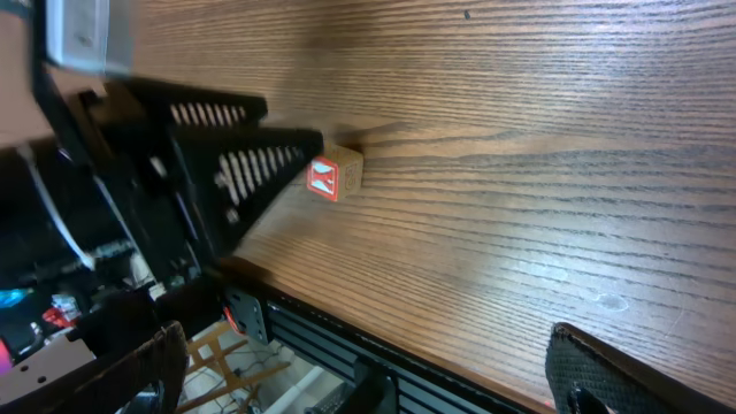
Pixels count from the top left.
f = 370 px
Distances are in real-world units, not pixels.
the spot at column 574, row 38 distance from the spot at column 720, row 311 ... 15 centimetres.
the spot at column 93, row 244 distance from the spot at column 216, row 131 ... 7 centimetres.
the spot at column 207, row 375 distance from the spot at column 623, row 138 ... 251 centimetres.
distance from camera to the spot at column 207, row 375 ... 221 centimetres.
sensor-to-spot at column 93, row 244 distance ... 16 centimetres.
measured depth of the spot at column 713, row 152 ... 16 centimetres.
